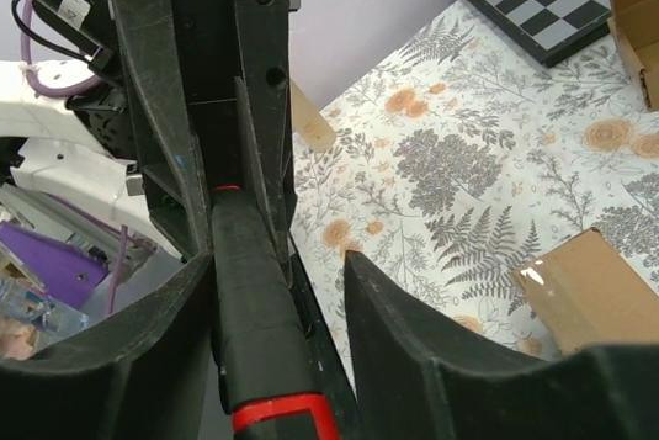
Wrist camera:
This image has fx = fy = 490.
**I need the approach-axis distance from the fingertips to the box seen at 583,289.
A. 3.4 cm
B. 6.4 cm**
B.

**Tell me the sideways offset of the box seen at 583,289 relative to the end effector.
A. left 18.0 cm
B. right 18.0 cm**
B.

